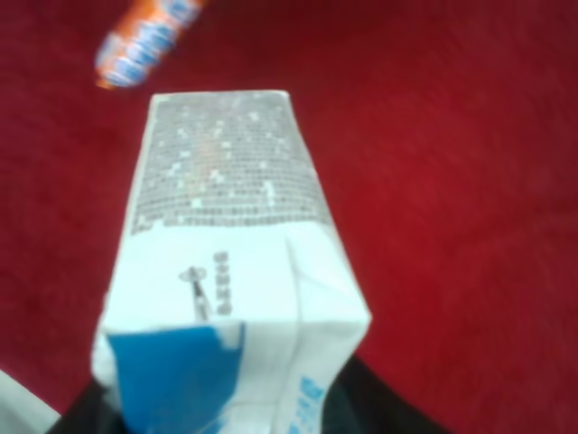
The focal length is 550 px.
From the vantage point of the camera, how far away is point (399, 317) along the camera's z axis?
1.103 ft

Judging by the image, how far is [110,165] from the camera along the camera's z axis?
0.387m

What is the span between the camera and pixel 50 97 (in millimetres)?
394

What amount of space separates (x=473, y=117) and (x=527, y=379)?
0.493ft

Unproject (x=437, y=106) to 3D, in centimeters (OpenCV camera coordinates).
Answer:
(8.1, -6.9, 31.6)

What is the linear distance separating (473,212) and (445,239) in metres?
0.022

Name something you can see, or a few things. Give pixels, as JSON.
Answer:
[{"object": "carton", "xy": [227, 271]}]

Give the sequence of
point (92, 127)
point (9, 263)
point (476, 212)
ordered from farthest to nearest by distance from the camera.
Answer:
point (9, 263) → point (92, 127) → point (476, 212)

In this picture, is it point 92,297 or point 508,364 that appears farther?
point 92,297

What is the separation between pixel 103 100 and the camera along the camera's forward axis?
382mm

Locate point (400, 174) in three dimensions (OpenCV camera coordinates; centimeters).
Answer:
(6.2, -3.2, 32.7)

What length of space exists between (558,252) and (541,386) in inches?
3.01

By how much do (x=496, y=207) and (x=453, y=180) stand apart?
0.028 metres

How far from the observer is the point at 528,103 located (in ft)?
0.988

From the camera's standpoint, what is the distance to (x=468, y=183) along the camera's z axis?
315 mm

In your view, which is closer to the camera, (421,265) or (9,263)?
(421,265)

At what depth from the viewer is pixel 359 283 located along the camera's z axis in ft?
1.121

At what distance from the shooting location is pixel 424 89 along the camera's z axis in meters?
0.317
